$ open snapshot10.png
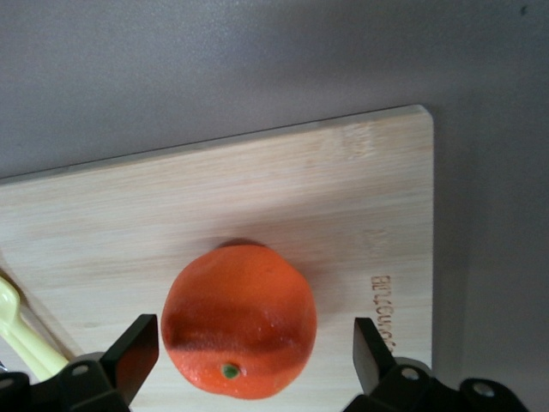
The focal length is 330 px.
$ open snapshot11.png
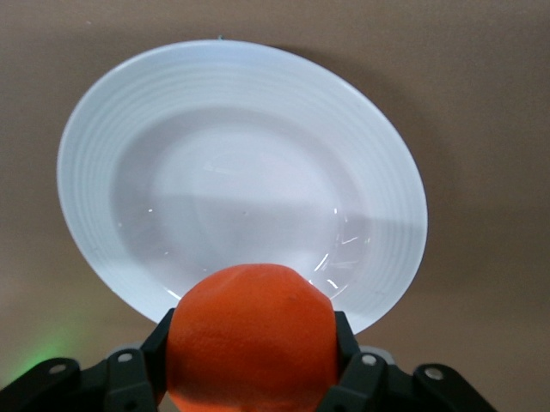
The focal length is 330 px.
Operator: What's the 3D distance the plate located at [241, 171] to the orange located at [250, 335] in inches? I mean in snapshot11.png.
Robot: 4.3
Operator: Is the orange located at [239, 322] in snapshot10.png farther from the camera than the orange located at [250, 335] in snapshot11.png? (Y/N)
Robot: Y
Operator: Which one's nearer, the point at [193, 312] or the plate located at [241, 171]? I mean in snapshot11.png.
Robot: point at [193, 312]
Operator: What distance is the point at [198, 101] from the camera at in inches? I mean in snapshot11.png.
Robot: 6.6
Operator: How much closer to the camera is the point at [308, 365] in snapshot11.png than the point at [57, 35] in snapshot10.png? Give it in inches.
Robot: 1.4
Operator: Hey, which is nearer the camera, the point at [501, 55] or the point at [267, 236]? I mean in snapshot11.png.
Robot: point at [501, 55]
